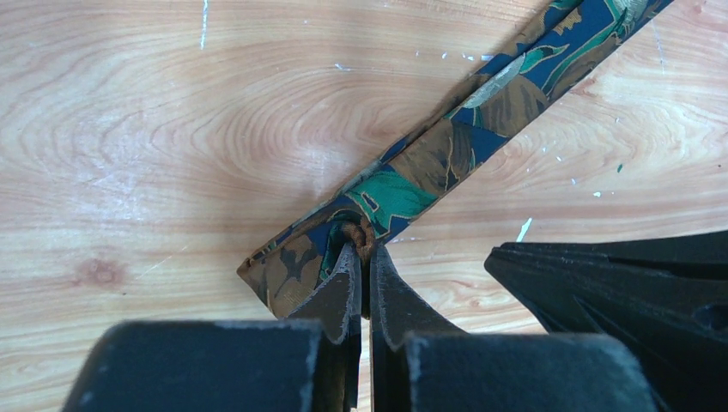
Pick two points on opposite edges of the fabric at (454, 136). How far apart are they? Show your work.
Actual size ≈ 3.4 cm
Endpoints: (435, 114), (479, 166)
Size in the image = sqrt((479 - 435)^2 + (166 - 114)^2) = 68 px
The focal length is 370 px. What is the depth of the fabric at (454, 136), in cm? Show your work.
Distance from the camera = focal length * actual size / size in the image = 370 * 3.4 / 68 = 18.5 cm
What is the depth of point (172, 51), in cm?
13.5
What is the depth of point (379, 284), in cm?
10.0
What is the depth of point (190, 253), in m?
0.152
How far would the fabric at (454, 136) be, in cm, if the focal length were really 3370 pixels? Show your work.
Distance from the camera = focal length * actual size / size in the image = 3370 * 3.4 / 68 = 168.5 cm
